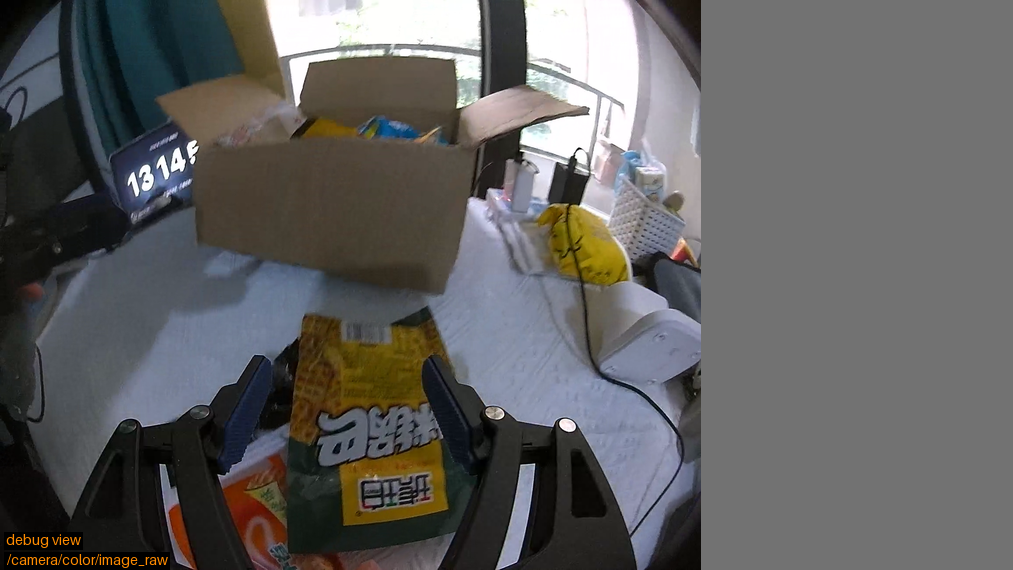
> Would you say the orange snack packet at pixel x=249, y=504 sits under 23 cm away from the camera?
yes
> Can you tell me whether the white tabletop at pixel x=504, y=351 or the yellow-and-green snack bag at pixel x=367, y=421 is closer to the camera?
the yellow-and-green snack bag
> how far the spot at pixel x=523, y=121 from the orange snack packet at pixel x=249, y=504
roughly 31.6 cm
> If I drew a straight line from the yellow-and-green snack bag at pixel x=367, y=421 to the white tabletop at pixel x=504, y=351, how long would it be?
roughly 12.5 cm
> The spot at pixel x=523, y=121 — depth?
roughly 14.5 cm
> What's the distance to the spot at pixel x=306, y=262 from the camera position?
roughly 23.7 cm
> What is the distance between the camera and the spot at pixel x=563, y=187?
roughly 24.5 cm
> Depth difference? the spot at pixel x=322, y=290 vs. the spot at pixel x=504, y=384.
roughly 8.8 cm
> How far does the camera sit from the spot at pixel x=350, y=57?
roughly 34.5 cm
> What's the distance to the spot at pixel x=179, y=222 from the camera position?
roughly 38.1 cm
